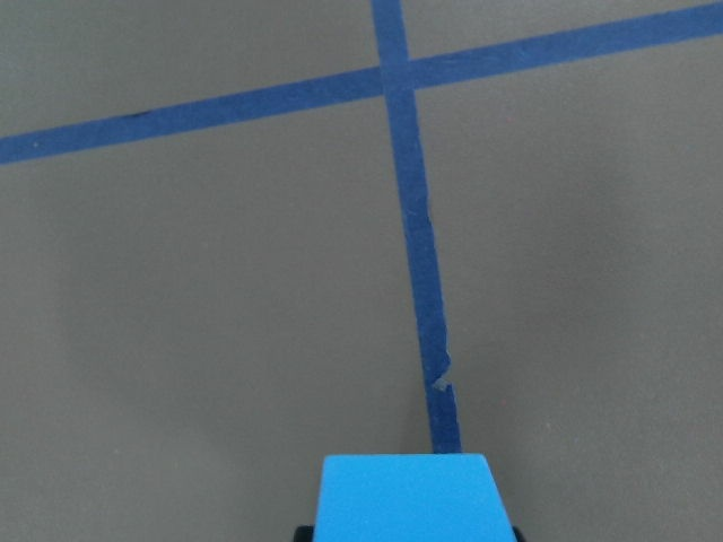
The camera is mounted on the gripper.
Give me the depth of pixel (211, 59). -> About 0.18 m.
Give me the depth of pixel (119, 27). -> About 0.19 m.
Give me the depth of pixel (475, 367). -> About 0.18 m.
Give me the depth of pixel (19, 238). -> About 0.20 m.
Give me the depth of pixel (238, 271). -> About 0.19 m.
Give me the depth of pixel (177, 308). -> About 0.19 m.
